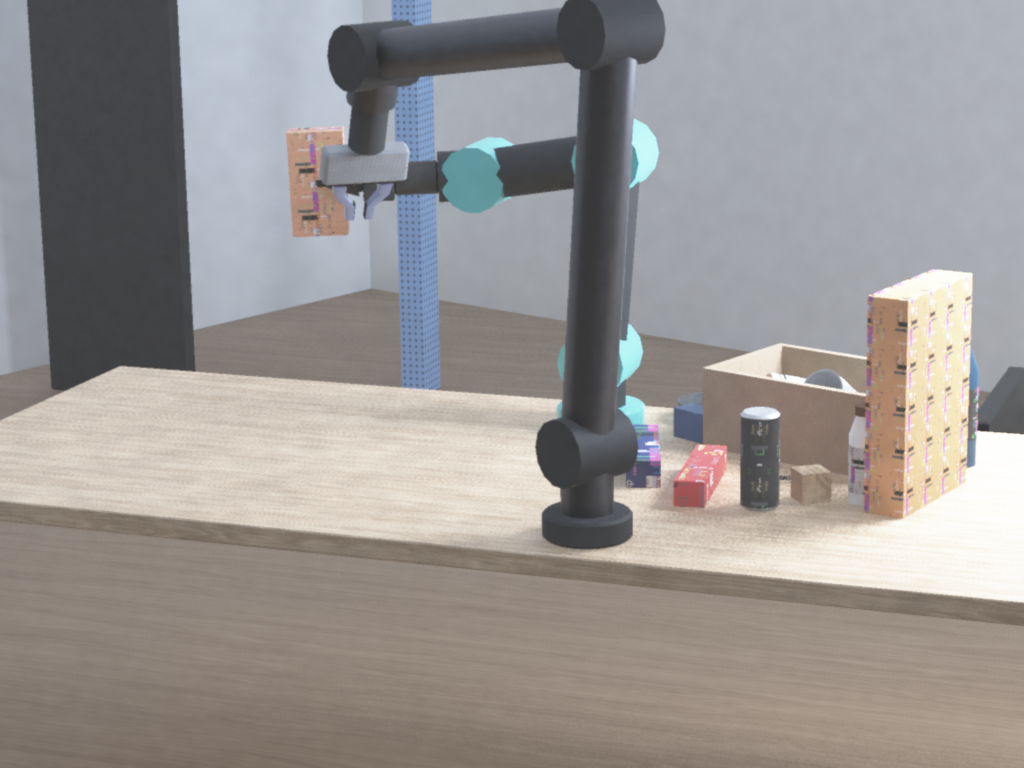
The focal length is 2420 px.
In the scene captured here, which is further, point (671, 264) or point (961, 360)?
point (671, 264)

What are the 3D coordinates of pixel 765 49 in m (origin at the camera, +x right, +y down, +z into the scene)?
(0.689, -0.909, 6.584)

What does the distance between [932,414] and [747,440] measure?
253mm

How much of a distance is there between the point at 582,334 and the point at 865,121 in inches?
138.62

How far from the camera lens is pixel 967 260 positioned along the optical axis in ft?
20.66

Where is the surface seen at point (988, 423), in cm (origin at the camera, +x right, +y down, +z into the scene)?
(93.9, 7.8, 477.4)

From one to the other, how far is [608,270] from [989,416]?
6.488ft

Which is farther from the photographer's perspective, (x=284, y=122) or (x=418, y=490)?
(x=284, y=122)

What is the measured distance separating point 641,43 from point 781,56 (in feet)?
12.07

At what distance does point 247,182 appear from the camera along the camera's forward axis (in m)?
7.29

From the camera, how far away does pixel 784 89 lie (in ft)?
21.55

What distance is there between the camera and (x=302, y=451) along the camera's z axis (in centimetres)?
359.6

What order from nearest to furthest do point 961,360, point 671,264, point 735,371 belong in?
point 961,360
point 735,371
point 671,264

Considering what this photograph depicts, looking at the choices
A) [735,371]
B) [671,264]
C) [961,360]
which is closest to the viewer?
[961,360]

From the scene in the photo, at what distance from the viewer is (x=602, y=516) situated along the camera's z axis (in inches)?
123.33

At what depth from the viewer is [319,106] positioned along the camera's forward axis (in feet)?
24.50

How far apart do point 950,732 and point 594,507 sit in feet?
4.01

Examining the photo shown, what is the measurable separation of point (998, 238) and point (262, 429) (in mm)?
3019

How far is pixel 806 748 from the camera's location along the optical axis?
4.02 meters

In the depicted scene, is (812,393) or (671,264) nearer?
(812,393)

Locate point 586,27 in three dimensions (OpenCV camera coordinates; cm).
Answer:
(9.0, -43.1, 293.1)

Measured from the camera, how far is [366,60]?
3237 millimetres

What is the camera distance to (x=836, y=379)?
11.553ft
